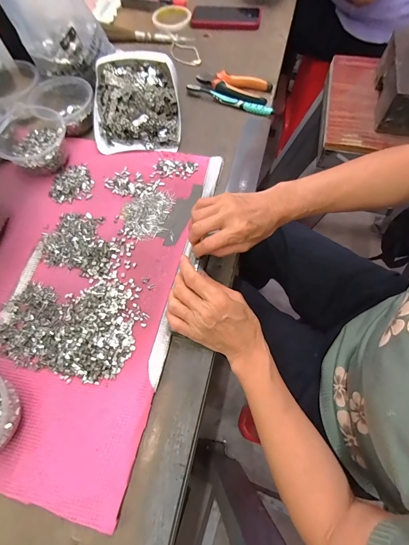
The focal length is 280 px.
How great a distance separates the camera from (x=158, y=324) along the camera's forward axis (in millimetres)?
372

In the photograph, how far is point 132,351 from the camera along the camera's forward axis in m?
0.358

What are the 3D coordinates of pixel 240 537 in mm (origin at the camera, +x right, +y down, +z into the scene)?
(68, 497, 517)

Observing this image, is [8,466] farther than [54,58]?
No

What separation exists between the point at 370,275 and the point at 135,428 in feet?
1.581

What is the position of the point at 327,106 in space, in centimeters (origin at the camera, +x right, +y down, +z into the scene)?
(27.1, -36.4, 61.8)

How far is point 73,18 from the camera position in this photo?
531 mm

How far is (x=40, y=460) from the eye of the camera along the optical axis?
1.031 feet

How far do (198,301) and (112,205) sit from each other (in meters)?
0.237

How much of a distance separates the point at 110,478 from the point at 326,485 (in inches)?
9.01

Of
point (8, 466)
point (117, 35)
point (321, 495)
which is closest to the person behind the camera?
point (321, 495)

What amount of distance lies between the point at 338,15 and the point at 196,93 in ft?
2.421

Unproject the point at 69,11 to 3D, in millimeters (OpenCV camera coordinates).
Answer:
(-251, -484, 521)

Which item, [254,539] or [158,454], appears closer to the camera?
[158,454]

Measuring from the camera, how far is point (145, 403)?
0.335m

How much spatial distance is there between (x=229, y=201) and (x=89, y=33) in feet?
1.655

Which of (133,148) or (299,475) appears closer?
(299,475)

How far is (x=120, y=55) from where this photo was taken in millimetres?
492

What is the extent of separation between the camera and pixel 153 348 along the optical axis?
1.174 ft

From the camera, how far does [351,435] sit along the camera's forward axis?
38.2cm

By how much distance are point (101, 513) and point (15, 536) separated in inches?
3.70

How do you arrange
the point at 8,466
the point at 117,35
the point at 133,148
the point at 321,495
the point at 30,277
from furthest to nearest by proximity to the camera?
the point at 117,35, the point at 133,148, the point at 30,277, the point at 8,466, the point at 321,495

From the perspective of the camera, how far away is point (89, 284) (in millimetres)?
399
